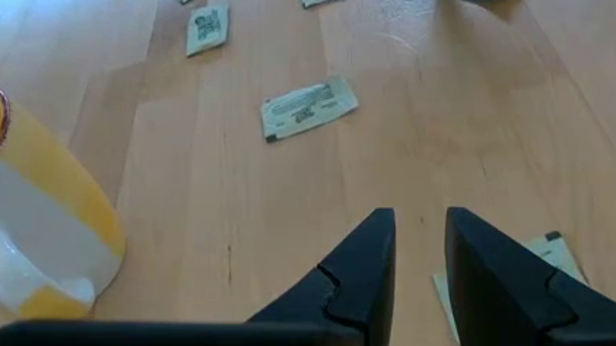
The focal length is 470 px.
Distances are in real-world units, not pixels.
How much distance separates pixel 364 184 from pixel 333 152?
0.101ft

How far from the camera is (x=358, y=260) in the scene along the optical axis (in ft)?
0.254

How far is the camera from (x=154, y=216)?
0.947 ft

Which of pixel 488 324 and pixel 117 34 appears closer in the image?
pixel 488 324

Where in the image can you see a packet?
[551, 259]

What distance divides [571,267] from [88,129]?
32.1cm

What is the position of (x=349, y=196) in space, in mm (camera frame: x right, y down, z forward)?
(23, 12, 256)

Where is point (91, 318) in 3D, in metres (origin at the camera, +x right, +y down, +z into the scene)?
(-0.111, 0.075, 0.261)

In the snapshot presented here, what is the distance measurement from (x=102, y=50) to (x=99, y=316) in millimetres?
237

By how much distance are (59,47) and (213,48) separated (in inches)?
6.18

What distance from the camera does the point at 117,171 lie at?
31.8 cm

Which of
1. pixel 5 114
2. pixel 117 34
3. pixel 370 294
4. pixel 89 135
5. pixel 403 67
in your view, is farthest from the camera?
pixel 117 34

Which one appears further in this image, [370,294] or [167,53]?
[167,53]

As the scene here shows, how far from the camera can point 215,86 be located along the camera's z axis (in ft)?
1.115

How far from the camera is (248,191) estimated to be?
0.278 meters

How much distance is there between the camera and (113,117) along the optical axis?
1.155 ft

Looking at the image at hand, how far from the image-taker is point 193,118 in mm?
328

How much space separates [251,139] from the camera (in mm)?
301
